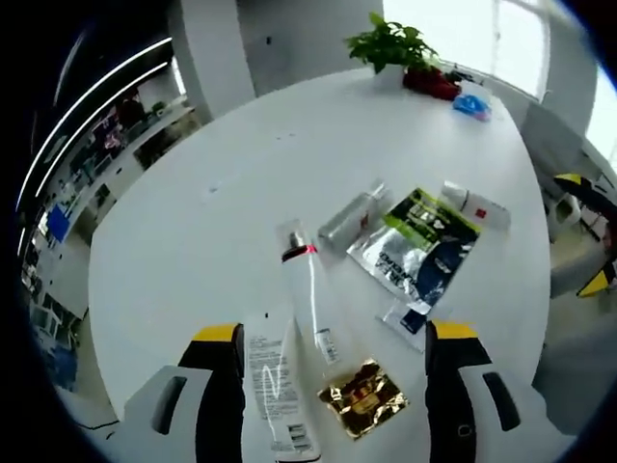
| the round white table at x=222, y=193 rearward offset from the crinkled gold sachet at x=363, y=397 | 193 mm |
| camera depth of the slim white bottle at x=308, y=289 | 174 mm |
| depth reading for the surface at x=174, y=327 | 191 mm |
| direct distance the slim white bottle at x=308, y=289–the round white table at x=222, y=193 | 271 mm |
